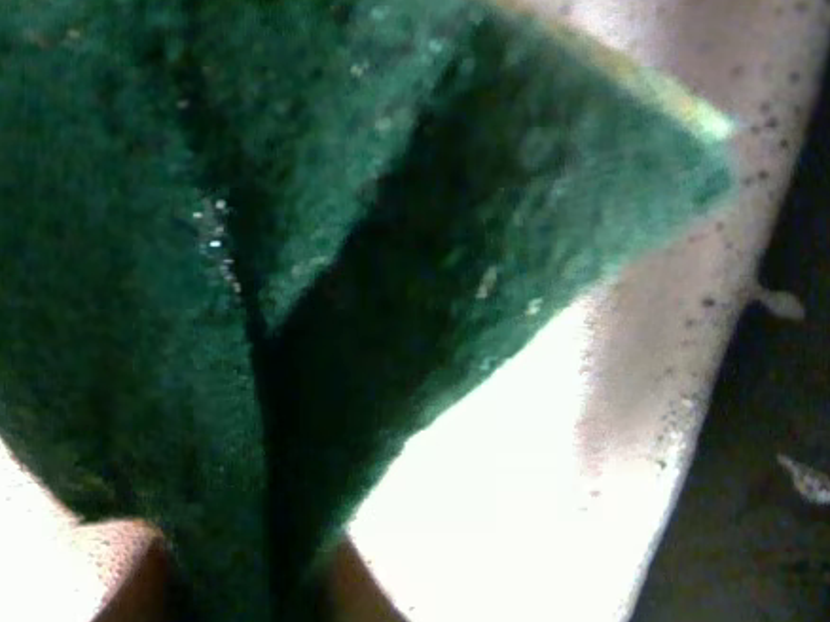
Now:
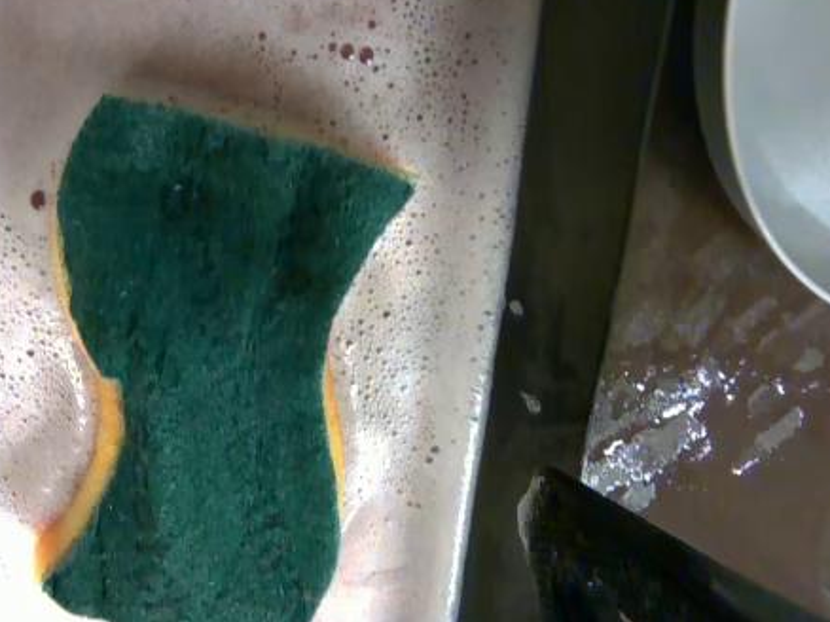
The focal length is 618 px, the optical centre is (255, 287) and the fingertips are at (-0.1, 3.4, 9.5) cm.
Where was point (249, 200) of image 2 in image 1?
[289, 133]
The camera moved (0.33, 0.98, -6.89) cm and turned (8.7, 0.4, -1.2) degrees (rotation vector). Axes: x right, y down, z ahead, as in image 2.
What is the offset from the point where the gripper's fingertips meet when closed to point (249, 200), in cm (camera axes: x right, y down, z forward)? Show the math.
In image 1: (289, 133)
Lens distortion: small
With the camera's turn undone = (289, 133) rotated by (-8.7, -0.4, 1.2) degrees = (286, 230)
Parallax in x = 286 − 249 = 37 px
Pixels from centre = 286 − 255 = 31 px
Depth = (focal length × move right − pixels from centre × move ahead) / parallax = (618 × 0.33 − 31 × (-6.89)) / 37 = (203.94 − (-213.59)) / 37 = 417.53 / 37 = 11.3 cm
Right of the camera = (x − centre x) × depth / focal length = (249 − 255) × 11.3 / 618 = -0.1 cm
Down from the camera = (y − centre y) × depth / focal length = (200 − 287) × 11.3 / 618 = -1.6 cm
From the fingertips = (right, down, depth) − fingertips = (-0.1, -1.6, 11.3) − (-0.1, 3.4, 9.5) = (0.0, -5.0, 1.8) cm
If I closed now, would that point be between the fingertips? no
